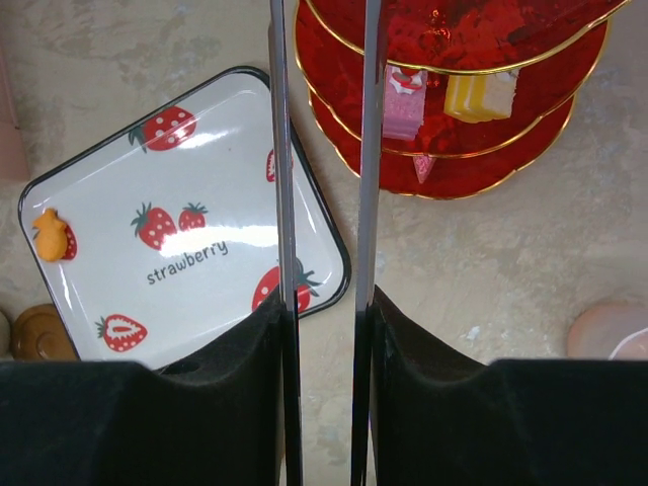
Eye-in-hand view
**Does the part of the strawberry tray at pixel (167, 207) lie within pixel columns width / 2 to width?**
No

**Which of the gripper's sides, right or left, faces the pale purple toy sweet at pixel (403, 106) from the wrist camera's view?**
Right

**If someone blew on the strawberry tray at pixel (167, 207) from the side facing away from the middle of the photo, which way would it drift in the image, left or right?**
Right

